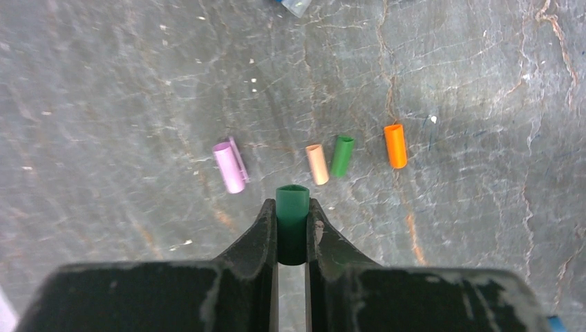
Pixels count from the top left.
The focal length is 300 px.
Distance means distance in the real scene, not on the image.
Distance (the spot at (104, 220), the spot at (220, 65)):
22 cm
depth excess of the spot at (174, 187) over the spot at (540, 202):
6 cm
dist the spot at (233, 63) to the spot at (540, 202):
25 cm
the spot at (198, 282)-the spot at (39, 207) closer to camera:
the spot at (198, 282)
